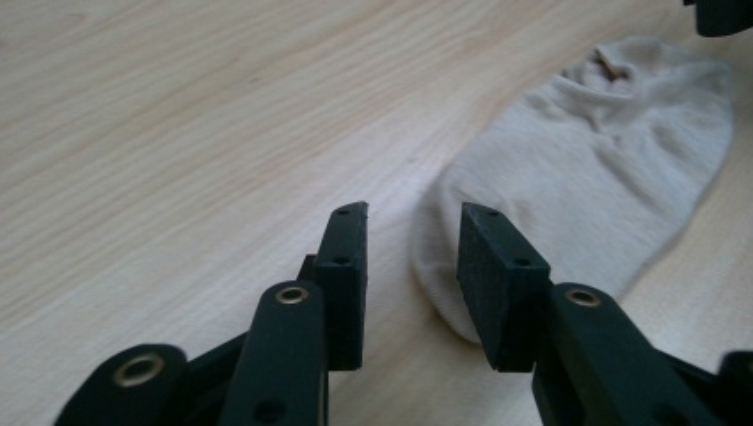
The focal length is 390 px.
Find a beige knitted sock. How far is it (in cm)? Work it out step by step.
Position in the image: (594, 164)
Edge pixels: (510, 108), (646, 262)
Apparent size = sqrt((646 - 510)**2 + (262 - 108)**2) = 205 px
Real size ~ 8.9 cm
Distance from the camera = focal length * real size / apparent size = 390 * 8.9 / 205 = 16.9 cm
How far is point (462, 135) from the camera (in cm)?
18.4
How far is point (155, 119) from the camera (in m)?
0.185
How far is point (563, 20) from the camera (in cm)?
23.5
